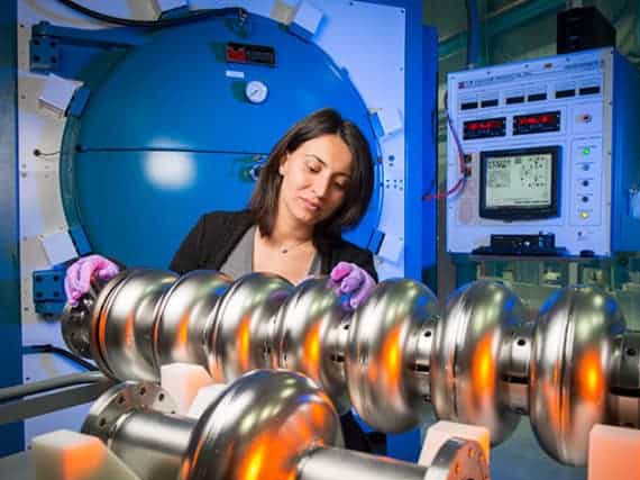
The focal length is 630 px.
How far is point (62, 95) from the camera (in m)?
1.77
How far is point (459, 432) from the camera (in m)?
0.57
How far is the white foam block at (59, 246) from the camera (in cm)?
179.2
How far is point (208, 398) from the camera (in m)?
0.69
